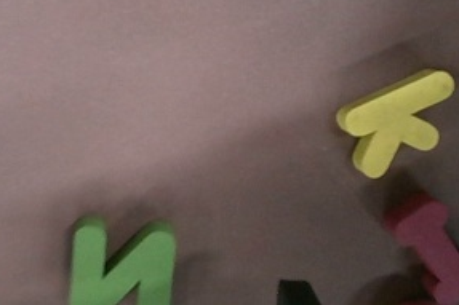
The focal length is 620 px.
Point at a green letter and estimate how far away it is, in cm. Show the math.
Position in the image: (141, 267)
Endpoints: (72, 272), (171, 279)
Size in the image = √((171 - 72)² + (279 - 272)²) = 99 px
Actual size ≈ 2.9 cm
Depth = focal length × actual size / size in the image = 620 × 2.9 / 99 = 18.2 cm
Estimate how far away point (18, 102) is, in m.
0.18
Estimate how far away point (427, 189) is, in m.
0.19
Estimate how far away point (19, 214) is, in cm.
18.6
